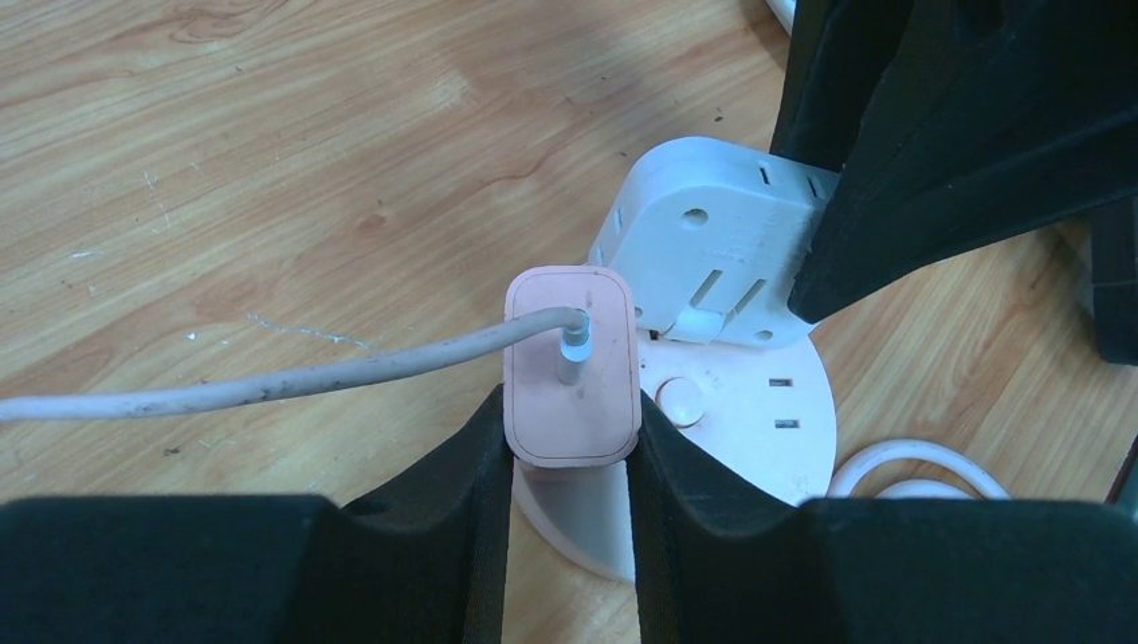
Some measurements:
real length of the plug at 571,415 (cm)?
4.1 centimeters
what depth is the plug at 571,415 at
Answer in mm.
112 millimeters
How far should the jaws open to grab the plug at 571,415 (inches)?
1.1 inches
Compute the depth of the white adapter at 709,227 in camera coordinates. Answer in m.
0.125 meters
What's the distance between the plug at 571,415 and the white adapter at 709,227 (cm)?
5.0 centimeters
